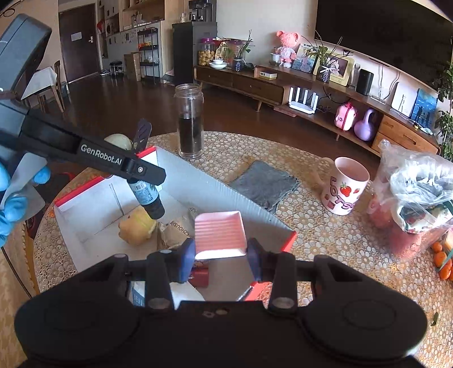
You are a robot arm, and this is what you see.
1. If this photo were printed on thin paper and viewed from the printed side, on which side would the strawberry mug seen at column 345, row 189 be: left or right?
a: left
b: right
b
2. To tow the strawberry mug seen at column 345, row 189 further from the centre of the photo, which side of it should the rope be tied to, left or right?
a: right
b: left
a
